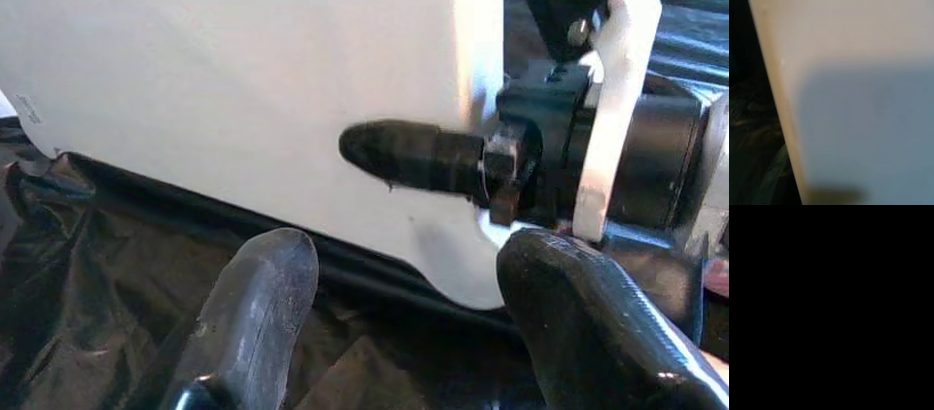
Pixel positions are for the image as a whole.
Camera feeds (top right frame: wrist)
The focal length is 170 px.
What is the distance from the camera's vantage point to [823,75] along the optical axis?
3.8cm

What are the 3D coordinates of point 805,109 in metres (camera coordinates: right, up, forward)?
(-0.006, -0.002, 0.043)

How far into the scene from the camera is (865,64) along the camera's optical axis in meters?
0.042

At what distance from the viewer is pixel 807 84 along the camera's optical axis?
0.039 m

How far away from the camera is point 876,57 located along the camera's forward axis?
0.044m

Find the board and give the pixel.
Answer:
(875, 86)

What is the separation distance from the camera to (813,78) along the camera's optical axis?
1.51 inches

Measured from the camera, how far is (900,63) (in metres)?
0.038

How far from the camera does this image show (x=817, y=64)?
37 millimetres

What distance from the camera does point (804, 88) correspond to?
0.040 meters

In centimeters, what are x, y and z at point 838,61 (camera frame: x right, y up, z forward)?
(0.1, 0.9, 3.6)
